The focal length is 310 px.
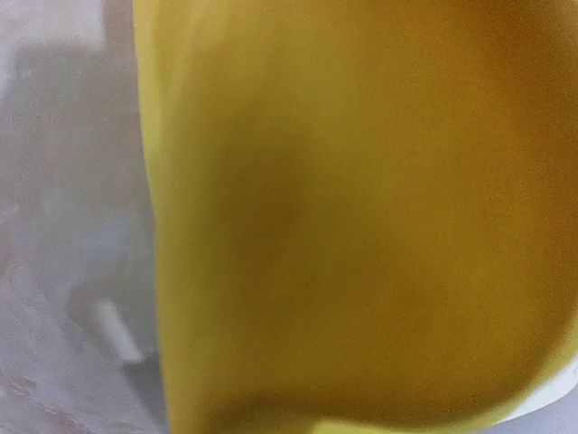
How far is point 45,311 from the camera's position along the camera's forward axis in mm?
56

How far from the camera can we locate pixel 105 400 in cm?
7.2

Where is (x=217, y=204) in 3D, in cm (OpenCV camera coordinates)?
(-1.7, -0.3, 6.9)

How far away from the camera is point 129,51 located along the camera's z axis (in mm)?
49

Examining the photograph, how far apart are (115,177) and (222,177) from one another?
0.024 meters

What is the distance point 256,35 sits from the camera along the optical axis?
6.1cm

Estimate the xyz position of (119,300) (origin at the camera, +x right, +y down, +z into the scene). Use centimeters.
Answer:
(-4.2, 2.1, 6.6)

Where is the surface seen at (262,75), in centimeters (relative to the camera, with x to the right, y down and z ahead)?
(-0.6, -3.2, 6.5)

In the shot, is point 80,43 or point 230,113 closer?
point 80,43

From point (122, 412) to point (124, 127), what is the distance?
88mm

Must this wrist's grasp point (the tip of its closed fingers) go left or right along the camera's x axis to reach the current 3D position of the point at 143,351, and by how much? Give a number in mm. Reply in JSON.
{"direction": "left", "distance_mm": 43}

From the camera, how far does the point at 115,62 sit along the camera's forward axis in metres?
0.049

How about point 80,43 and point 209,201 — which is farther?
point 209,201

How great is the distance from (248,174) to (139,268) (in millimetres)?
34

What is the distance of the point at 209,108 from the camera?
0.062 m

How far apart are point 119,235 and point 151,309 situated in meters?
0.022

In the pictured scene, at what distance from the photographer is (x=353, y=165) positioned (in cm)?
7.8

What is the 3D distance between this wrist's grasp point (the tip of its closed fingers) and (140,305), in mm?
55

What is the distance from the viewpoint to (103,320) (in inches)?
2.57

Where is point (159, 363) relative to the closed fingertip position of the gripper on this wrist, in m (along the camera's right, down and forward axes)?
(-0.040, -0.009, -0.015)

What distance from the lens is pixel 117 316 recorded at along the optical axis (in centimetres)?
6.7

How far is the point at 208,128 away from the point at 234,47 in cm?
1.9

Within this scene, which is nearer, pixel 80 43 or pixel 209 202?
pixel 80 43

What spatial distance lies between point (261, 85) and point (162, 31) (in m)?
0.026
